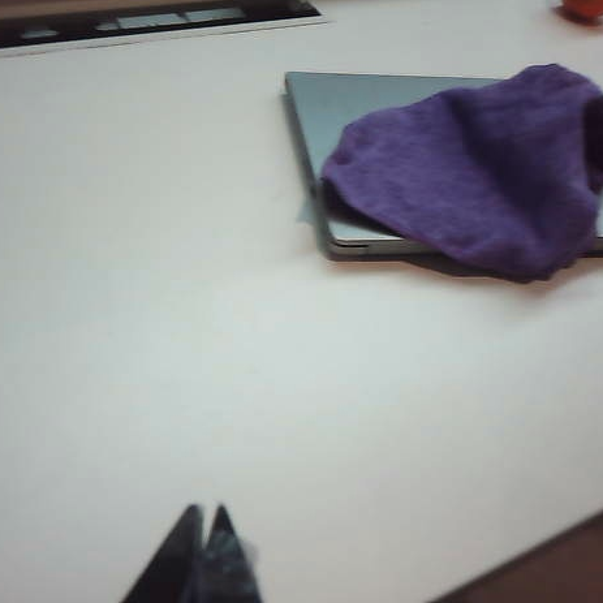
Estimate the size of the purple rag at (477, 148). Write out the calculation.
True span ≈ 18.5 cm
Edges: (388, 108), (598, 203)
Span in the image = √((598 - 388)² + (203 - 108)²) = 230 px
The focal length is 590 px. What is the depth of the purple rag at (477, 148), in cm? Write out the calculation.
Depth = focal length × true span / span in the image = 590 × 18.5 / 230 = 47.5 cm
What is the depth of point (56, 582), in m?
0.27
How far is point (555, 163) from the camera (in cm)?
41.8
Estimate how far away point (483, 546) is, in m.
0.30
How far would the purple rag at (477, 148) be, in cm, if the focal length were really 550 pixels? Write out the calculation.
Depth = focal length × true span / span in the image = 550 × 18.5 / 230 = 44.2 cm
